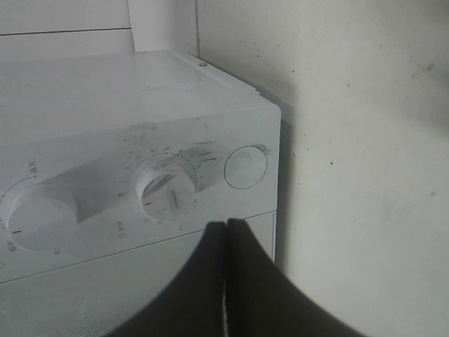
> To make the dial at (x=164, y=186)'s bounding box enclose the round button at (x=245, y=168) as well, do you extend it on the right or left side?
Right.
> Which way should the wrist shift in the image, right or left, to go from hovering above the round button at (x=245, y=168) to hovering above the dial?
Left.
